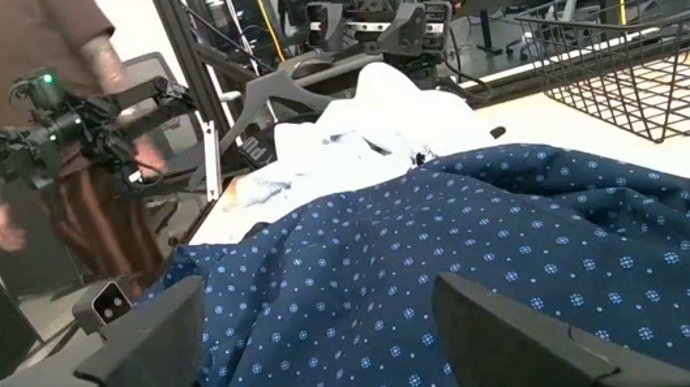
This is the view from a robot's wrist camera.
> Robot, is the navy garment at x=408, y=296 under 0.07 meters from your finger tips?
no
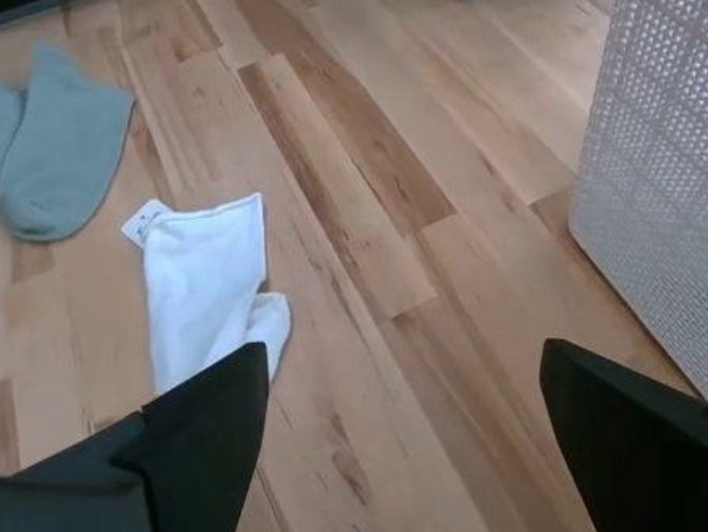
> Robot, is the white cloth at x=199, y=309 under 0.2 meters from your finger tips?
no
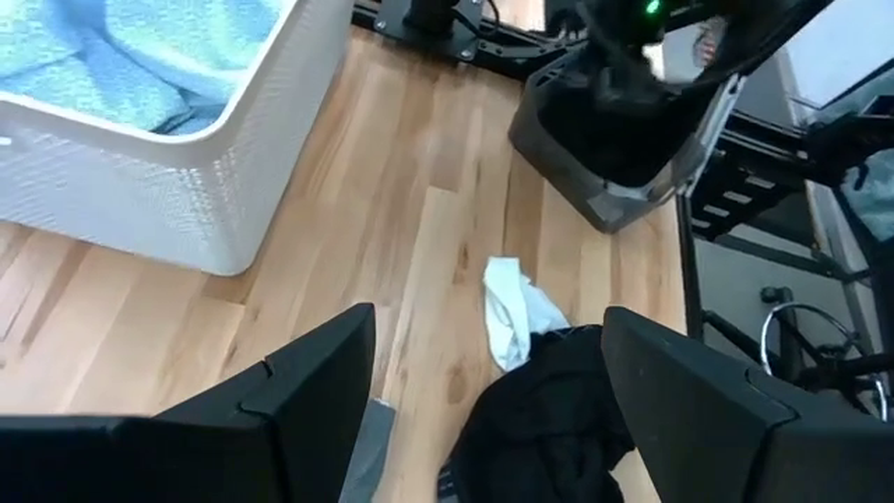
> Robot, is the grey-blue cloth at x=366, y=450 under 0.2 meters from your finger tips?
no
